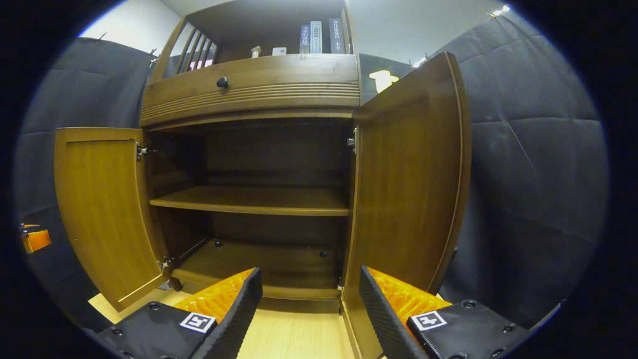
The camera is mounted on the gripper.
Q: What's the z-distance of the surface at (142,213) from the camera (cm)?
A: 36 cm.
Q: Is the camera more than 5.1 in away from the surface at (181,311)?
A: No.
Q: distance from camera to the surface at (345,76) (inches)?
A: 13 in.
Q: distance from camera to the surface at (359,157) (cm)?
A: 36 cm.
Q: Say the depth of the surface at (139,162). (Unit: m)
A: 0.34 m.
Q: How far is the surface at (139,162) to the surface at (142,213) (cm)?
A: 15 cm.
